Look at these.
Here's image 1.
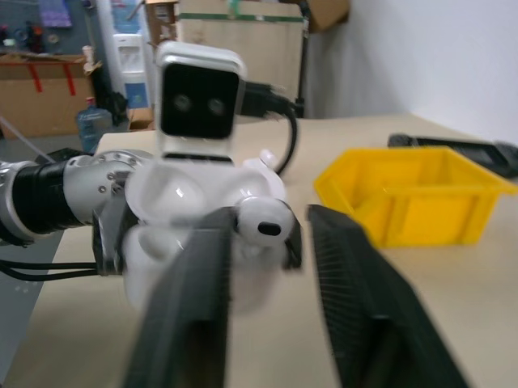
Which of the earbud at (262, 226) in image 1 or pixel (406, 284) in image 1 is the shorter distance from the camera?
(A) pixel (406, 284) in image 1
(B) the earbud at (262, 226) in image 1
A
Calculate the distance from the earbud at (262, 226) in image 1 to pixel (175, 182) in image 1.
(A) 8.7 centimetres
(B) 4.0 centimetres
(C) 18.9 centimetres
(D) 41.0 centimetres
B
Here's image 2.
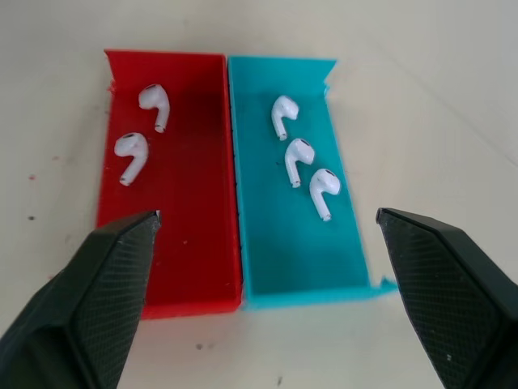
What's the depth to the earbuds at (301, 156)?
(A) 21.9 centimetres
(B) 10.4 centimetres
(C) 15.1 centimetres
A
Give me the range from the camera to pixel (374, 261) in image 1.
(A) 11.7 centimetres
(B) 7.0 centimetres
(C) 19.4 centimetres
B
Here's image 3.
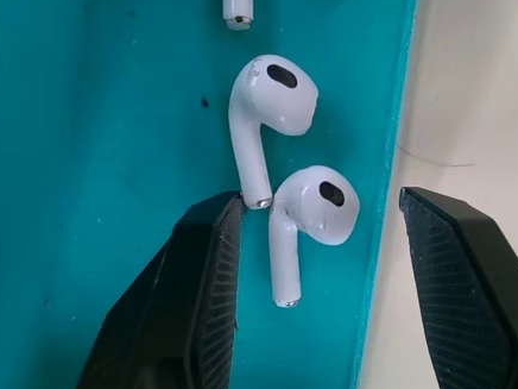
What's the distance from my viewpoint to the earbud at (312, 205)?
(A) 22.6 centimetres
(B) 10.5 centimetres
B
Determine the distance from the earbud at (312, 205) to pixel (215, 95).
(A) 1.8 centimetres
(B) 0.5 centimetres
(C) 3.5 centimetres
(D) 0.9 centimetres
C
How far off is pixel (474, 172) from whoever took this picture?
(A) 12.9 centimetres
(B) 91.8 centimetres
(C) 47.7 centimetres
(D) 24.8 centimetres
A
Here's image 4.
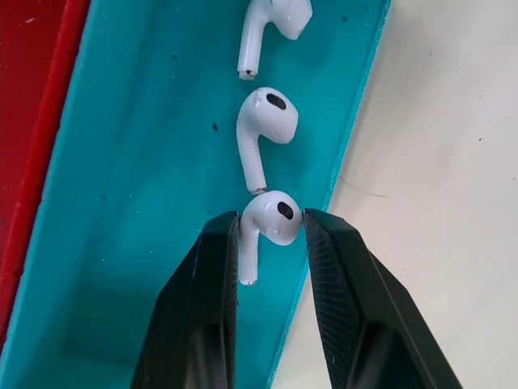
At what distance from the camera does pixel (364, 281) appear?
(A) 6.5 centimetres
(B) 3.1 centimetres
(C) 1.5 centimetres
A
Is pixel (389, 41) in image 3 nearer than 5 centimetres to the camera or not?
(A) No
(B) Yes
A
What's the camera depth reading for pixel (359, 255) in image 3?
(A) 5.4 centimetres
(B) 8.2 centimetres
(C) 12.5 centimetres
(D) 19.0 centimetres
C
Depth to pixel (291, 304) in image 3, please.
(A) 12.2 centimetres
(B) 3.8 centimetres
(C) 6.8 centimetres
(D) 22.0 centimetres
A
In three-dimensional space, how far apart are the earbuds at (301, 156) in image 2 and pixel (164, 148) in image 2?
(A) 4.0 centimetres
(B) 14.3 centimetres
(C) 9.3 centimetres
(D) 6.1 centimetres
C
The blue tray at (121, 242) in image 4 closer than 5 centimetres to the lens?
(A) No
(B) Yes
A
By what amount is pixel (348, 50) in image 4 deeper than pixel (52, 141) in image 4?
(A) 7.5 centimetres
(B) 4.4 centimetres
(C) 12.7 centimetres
B
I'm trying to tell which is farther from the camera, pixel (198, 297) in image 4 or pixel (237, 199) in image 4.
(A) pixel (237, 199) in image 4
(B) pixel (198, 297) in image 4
A
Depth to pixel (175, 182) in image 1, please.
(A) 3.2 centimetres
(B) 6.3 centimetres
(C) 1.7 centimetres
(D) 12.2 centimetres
D
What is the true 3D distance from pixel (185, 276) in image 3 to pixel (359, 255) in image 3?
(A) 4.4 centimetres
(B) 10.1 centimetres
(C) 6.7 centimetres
C
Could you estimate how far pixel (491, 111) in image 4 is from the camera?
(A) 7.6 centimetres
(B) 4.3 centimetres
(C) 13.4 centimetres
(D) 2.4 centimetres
C
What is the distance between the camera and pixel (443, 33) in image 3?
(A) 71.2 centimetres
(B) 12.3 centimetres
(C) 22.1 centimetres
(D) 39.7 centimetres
B
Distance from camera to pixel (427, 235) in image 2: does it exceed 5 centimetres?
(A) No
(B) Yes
B
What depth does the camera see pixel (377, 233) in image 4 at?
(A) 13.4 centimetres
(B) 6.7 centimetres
A
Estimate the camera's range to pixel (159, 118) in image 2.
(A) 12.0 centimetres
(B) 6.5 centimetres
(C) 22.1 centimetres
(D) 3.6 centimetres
C
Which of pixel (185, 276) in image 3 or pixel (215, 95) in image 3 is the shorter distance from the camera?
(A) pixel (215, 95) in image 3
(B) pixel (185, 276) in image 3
B
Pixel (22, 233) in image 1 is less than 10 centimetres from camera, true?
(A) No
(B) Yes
A
